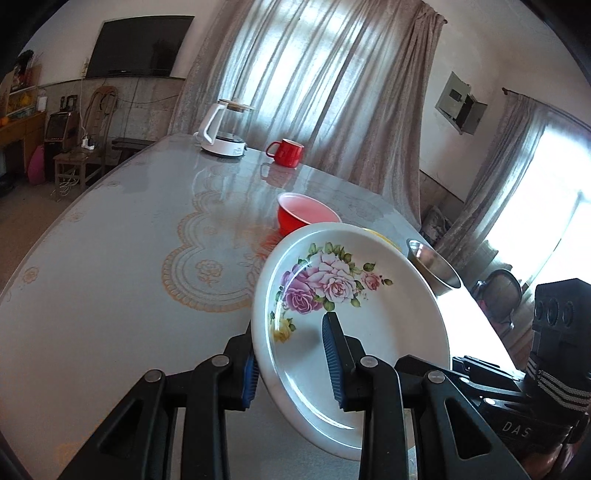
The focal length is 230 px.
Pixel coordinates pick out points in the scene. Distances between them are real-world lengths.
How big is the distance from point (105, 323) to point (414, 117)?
2311 mm

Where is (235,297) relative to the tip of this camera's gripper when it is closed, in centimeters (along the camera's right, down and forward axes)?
(-6.3, 0.8, 10.9)

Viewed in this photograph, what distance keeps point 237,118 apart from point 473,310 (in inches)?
75.23

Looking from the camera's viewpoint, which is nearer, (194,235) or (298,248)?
(298,248)

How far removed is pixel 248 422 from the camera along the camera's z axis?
14.1 centimetres

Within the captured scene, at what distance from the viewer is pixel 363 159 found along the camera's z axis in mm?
1743

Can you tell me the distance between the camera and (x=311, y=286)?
0.473 feet

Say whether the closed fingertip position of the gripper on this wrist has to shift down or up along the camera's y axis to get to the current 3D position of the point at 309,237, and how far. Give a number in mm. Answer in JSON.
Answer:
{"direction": "up", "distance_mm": 48}

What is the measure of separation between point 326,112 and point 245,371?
1983mm

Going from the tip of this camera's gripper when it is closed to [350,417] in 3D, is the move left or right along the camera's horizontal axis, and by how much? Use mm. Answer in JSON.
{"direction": "right", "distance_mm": 31}

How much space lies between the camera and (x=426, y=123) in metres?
1.83

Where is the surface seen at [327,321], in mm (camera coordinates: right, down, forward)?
(17, 32, 110)

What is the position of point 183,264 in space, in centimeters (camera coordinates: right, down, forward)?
(-12.8, 0.7, 24.3)

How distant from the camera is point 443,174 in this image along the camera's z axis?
2.26 m

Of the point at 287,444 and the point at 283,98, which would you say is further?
the point at 283,98

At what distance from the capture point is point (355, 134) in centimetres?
166.9

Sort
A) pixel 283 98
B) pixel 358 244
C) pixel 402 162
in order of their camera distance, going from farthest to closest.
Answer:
pixel 402 162, pixel 283 98, pixel 358 244

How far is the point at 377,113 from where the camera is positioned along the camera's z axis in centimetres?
155.9

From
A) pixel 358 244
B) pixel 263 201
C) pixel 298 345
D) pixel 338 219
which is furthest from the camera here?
pixel 263 201

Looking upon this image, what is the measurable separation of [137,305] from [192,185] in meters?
0.30

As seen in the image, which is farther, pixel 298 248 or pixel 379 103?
pixel 379 103

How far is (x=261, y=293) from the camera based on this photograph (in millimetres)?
104

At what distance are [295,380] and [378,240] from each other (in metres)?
0.12

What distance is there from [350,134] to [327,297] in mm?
1916

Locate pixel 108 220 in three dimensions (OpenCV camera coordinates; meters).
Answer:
(-0.261, -0.053, 0.237)

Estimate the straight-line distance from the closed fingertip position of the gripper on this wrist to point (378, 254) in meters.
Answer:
0.08

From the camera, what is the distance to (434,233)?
2386mm
